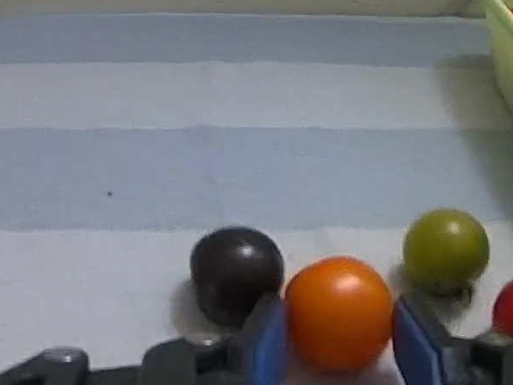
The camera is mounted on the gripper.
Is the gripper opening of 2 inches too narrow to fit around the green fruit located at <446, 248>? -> no
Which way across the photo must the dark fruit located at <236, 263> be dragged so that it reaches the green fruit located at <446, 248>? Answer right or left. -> right
